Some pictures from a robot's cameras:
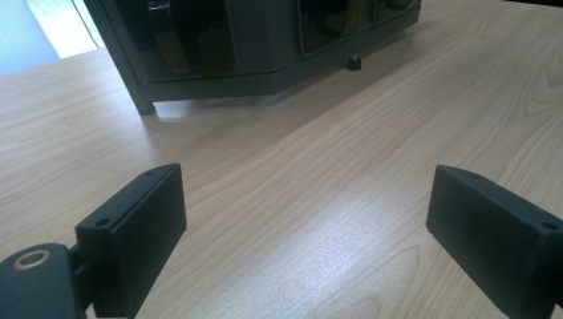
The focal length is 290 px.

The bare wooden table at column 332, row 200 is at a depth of 17.6 cm.
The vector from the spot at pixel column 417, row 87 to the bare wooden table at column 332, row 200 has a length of 16.8 cm.
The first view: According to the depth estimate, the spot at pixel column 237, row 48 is 22.0 cm from the camera.
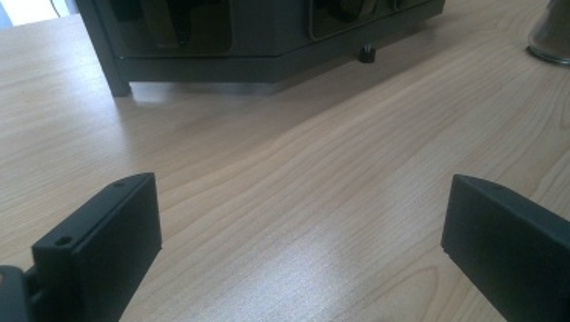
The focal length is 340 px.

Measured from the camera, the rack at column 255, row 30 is 21.9 cm away.
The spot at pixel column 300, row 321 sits 12.9 cm from the camera.
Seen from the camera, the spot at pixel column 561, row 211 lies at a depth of 17.6 cm.
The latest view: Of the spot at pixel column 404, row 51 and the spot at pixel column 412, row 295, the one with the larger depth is the spot at pixel column 404, row 51.
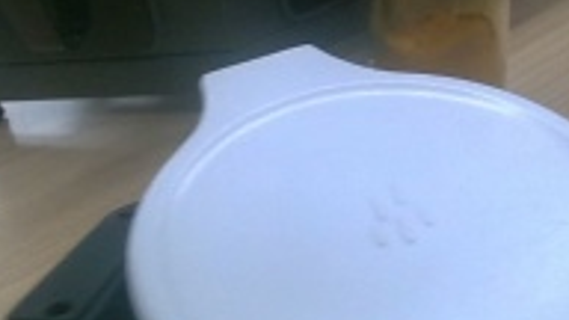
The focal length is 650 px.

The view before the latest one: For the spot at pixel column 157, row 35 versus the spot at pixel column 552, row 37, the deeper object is the spot at pixel column 552, row 37.
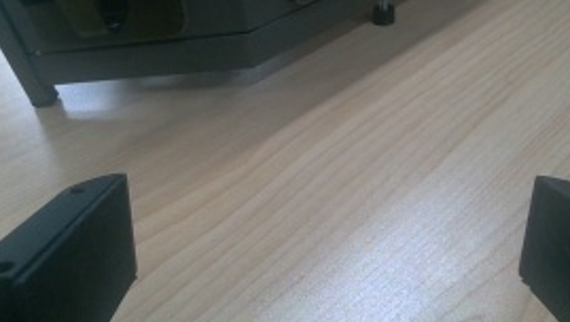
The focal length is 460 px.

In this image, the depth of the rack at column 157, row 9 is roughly 21.9 cm.
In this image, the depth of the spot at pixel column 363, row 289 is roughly 15.4 cm.
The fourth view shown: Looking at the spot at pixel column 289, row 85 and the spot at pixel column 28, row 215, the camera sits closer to the spot at pixel column 28, row 215.
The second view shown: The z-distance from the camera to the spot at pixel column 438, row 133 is 22.9 cm.
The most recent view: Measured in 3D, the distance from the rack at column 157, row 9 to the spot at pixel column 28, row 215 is 10.9 cm.
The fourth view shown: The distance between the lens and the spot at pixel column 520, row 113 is 22.1 cm.
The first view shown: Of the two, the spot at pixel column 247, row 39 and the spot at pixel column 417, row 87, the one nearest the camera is the spot at pixel column 247, row 39.
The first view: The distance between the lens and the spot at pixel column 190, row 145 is 22.7 cm.
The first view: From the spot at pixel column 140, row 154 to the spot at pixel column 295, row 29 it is 15.6 cm.
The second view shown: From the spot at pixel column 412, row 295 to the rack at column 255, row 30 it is 17.7 cm.
